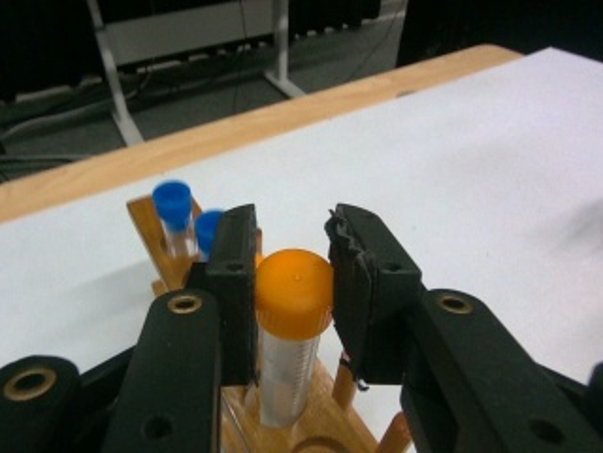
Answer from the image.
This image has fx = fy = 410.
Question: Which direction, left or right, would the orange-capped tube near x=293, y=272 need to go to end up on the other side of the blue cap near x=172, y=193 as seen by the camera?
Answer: left

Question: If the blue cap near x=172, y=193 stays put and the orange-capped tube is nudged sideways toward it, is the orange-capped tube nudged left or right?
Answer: left

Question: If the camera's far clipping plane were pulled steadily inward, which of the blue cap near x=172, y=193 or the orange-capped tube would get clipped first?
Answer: the blue cap

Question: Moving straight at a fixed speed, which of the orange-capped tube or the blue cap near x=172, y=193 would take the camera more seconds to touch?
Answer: the blue cap

